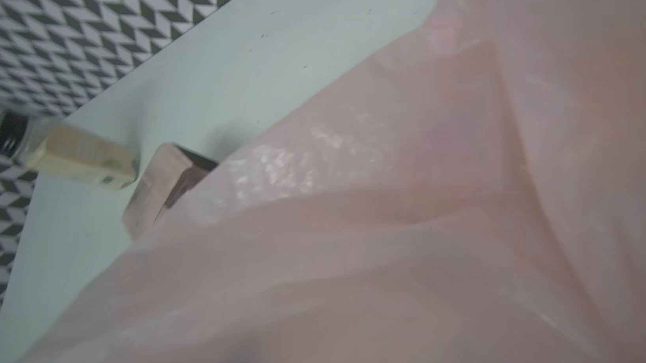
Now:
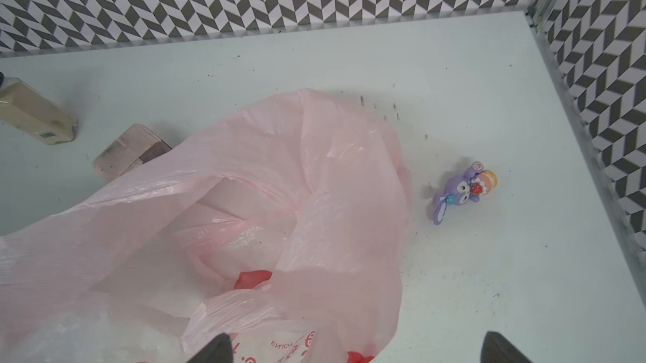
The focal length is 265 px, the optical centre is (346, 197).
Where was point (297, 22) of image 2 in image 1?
out of view
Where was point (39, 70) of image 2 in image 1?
[112, 104]
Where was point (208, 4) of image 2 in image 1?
out of view
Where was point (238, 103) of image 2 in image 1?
[304, 62]
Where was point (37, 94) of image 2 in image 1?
[73, 134]
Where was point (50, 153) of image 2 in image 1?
[120, 200]
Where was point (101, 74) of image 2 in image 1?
[154, 87]
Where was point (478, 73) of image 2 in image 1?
out of view
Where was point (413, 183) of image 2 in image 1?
out of view
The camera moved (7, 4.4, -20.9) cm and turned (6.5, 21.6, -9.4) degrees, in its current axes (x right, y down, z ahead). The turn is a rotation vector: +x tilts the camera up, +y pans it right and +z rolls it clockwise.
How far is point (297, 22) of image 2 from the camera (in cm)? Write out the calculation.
In image 1: out of view, so can't triangulate
Estimated depth: about 49.4 cm
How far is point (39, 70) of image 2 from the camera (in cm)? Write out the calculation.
In image 1: (112, 104)
Lens distortion: small, but non-square pixels can throw off triangulation
Estimated depth: about 50.2 cm
